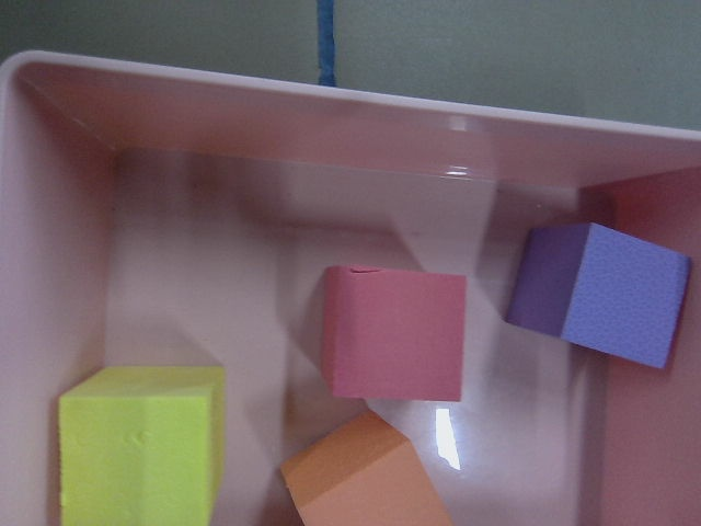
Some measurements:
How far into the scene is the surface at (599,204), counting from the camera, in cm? 32.3 centimeters
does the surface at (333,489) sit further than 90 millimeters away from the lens Yes
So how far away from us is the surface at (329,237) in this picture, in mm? 296 millimeters
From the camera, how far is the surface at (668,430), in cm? 27.9 centimeters
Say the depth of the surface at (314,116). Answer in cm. 21.9 centimeters
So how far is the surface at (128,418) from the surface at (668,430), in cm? 27.9 centimeters
